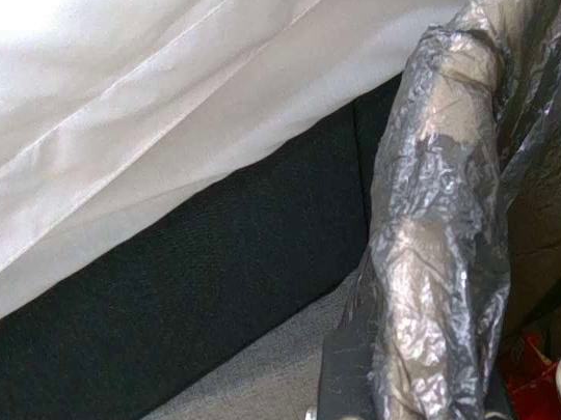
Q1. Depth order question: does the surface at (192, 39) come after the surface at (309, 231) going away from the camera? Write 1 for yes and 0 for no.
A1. 0

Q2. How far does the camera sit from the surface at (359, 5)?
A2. The camera sees the surface at (359, 5) at a depth of 29.9 cm.

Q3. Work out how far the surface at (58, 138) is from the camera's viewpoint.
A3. Measured from the camera, the surface at (58, 138) is 23.2 cm away.

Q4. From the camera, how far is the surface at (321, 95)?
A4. From the viewpoint of this photo, the surface at (321, 95) is 33.9 cm away.

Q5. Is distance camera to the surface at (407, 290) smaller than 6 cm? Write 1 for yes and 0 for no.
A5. 0

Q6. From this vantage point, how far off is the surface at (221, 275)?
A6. The range from the camera to the surface at (221, 275) is 39.3 cm.

